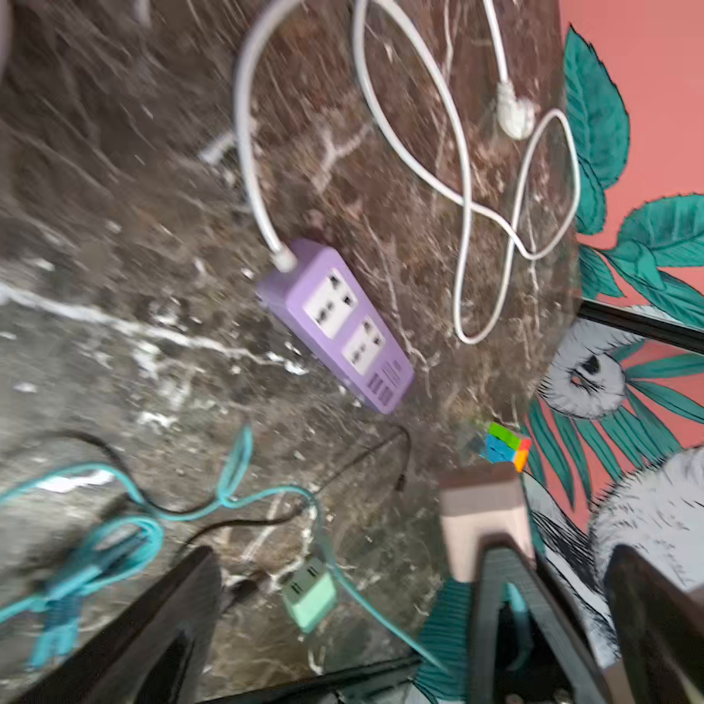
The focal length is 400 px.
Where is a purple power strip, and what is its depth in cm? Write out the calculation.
Position in the image: (316, 297)
Edges: (314, 352), (368, 300)
Size in pixels = sqrt((368 - 314)^2 + (352 - 300)^2) = 75 px
Actual size: about 5.2 cm
Depth = focal length * actual size / size in pixels = 400 * 5.2 / 75 = 27.7 cm
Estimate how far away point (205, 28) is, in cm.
19.1
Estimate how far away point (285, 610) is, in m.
0.370
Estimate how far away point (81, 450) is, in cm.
20.3
